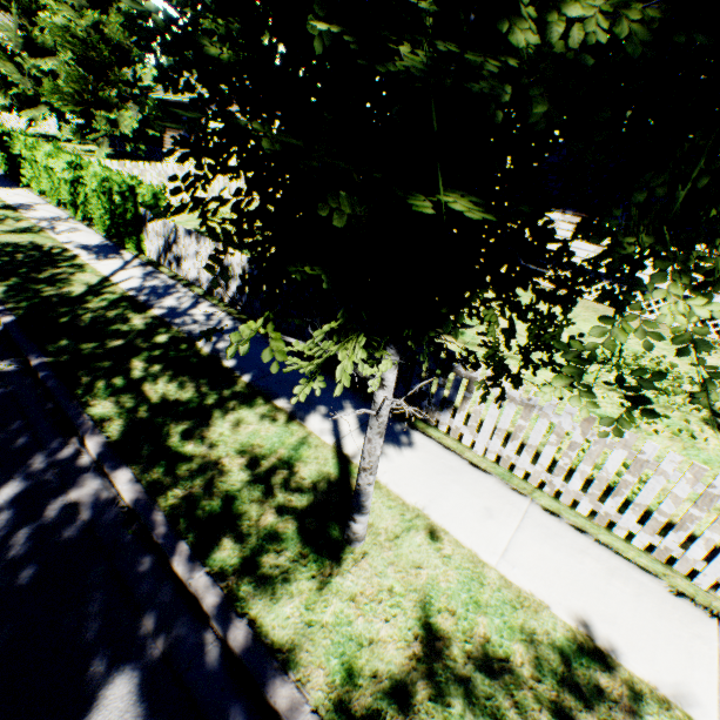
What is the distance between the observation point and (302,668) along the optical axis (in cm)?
277

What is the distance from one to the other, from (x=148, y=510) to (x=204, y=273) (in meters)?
6.09

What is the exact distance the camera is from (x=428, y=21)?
159cm

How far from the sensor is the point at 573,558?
3922 millimetres

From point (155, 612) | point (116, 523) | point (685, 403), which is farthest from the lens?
point (685, 403)

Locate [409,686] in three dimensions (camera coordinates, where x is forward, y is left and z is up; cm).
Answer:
(278, -36, -239)

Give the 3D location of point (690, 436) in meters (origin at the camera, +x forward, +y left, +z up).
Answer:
(6.38, -5.54, -1.28)

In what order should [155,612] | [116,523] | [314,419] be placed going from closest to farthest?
[155,612] < [116,523] < [314,419]

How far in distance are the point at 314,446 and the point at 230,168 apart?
344 cm

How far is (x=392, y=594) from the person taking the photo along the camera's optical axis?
10.9ft

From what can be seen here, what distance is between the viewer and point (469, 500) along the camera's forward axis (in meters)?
4.38

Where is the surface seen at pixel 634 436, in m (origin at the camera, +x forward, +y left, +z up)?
(3.88, -2.81, -0.78)

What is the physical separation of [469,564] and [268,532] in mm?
1977

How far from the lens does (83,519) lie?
3.62 metres

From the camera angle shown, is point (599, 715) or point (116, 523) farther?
point (116, 523)

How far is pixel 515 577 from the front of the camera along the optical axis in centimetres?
365

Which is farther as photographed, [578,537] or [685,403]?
[685,403]

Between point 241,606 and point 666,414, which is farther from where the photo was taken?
point 666,414

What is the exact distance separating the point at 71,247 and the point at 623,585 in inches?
510

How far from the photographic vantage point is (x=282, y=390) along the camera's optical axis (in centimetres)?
570

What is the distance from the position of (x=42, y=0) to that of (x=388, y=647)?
36.8 meters

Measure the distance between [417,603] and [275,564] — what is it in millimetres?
1298

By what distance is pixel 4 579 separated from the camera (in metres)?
3.08
